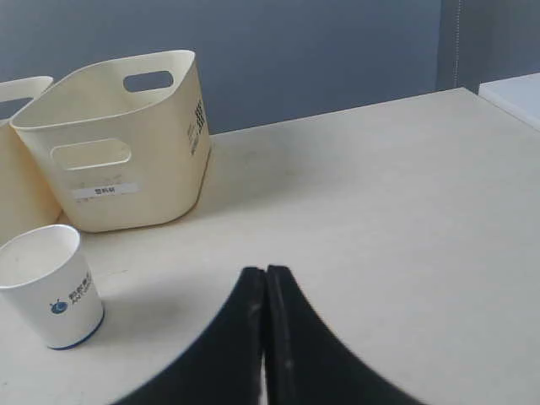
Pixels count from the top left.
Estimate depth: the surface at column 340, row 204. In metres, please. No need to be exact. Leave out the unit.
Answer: 0.46
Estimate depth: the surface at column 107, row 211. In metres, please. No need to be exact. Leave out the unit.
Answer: 0.46
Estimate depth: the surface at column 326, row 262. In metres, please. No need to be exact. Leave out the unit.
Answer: 0.39
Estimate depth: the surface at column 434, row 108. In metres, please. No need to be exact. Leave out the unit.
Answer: 0.63
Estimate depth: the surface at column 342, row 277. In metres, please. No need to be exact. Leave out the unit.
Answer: 0.37
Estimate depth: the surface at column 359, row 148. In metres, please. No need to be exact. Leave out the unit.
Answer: 0.56
